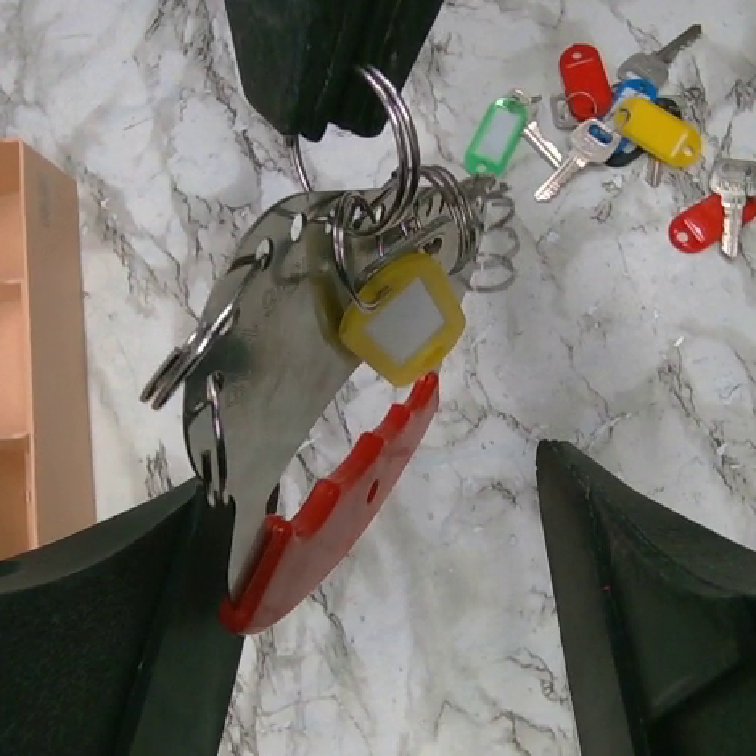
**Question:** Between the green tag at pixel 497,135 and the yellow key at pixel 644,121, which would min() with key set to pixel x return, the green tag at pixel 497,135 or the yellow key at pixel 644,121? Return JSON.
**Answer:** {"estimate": "the green tag"}

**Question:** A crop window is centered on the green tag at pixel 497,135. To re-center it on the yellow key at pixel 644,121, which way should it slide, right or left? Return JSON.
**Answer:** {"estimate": "right"}

